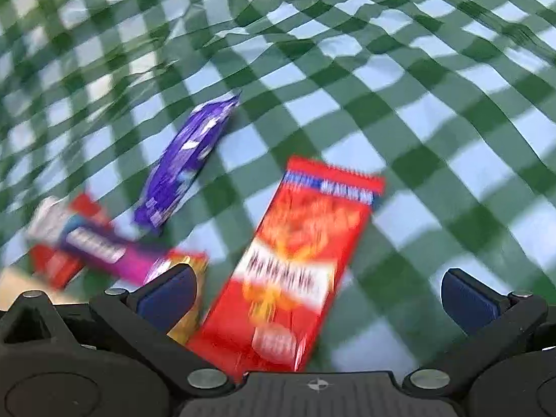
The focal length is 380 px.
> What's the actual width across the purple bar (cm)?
3.0 cm
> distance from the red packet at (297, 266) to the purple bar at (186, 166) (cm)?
11.1 cm
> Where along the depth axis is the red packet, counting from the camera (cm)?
20.0 cm
